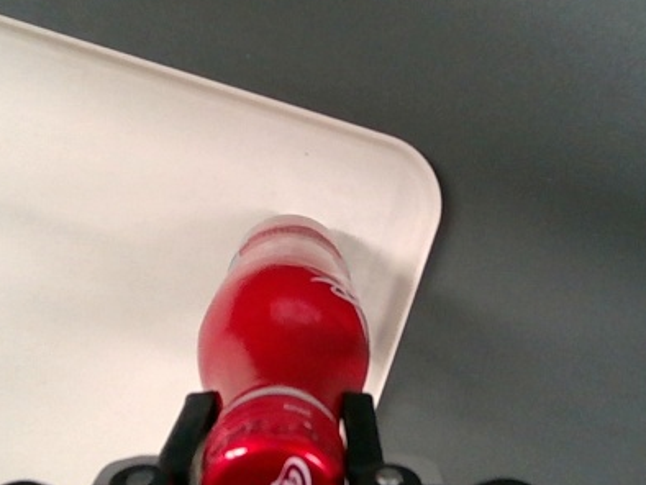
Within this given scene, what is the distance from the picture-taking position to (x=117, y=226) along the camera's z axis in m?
0.33

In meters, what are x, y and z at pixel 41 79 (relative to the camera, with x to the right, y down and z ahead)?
(-0.150, -0.087, 0.329)

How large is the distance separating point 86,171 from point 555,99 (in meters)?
0.24

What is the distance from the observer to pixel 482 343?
0.33m

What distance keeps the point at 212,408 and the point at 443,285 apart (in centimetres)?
20.0

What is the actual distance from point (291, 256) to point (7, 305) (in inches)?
8.47

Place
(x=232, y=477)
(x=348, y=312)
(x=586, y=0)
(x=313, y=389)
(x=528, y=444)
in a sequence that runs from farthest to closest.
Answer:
(x=528, y=444) → (x=586, y=0) → (x=348, y=312) → (x=313, y=389) → (x=232, y=477)

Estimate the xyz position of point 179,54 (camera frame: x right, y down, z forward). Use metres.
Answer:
(-0.075, -0.098, 0.323)

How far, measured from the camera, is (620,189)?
0.32 meters

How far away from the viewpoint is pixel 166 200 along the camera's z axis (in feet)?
1.08

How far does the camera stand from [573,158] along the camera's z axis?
315 millimetres

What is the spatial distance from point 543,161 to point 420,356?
0.383ft

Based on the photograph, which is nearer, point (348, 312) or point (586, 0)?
point (348, 312)

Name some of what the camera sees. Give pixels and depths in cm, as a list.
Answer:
- coke bottle (284,335): 15.9 cm
- tray (9,261): 33.9 cm

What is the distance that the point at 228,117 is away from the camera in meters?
0.32

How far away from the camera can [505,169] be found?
31.8 cm

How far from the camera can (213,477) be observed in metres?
0.11

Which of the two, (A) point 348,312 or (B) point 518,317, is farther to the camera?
(B) point 518,317
